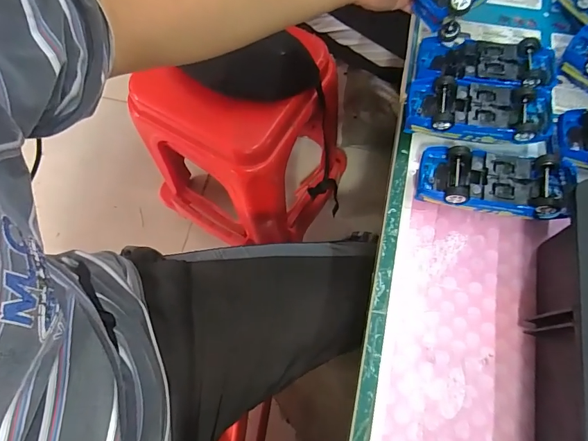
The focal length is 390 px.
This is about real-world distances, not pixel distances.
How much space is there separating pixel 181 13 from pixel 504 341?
0.403 metres

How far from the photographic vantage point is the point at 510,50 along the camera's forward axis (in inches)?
15.77

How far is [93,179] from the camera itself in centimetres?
113.2

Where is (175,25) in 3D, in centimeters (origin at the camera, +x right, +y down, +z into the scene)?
(-10.7, -17.5, 34.9)

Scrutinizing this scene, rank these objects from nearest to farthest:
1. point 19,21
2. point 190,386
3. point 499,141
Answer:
point 19,21 → point 499,141 → point 190,386

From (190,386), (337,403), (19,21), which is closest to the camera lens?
(19,21)

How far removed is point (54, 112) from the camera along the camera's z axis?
30.2cm

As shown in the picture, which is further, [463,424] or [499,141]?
[499,141]

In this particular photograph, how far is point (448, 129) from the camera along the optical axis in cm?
37.5

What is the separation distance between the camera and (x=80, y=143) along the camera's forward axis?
1098 mm

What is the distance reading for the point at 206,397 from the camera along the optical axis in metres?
0.432

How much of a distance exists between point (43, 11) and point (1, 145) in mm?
95

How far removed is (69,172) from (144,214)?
235 millimetres

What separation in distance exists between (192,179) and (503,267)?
0.985 meters

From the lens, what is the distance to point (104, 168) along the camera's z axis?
1.144 meters

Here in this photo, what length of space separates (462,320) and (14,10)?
40.5 cm

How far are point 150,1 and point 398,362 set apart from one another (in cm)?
37.6

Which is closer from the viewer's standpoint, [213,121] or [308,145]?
[213,121]

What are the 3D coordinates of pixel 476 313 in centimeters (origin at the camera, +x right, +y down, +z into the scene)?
(16.2, 8.2, 34.5)

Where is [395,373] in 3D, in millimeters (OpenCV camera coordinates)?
(85, 128, 326)

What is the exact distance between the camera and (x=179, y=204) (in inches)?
38.71

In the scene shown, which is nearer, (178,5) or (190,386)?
(178,5)

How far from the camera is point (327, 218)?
1.168 metres
